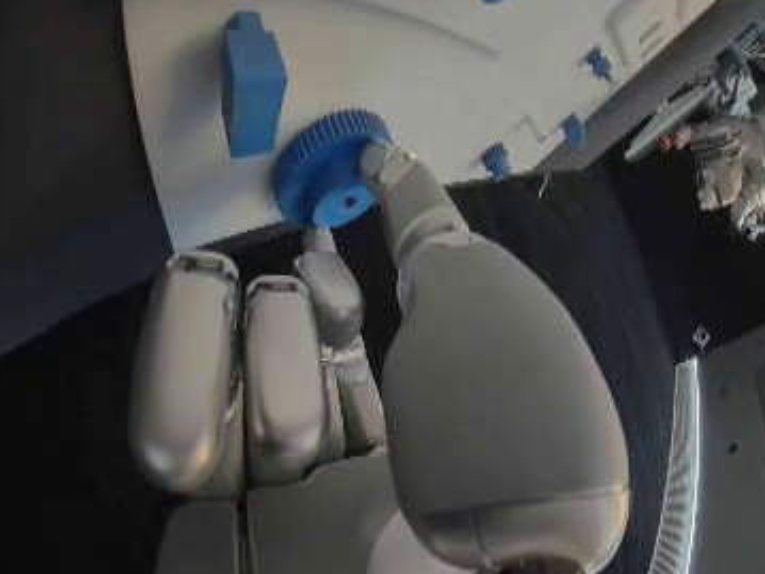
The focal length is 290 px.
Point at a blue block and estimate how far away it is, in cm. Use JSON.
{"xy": [252, 84], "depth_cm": 5.0}
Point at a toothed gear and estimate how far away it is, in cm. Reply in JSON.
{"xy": [331, 167], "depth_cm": 11.1}
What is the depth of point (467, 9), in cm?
7.5
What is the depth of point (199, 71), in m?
0.061
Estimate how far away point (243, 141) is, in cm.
6.2
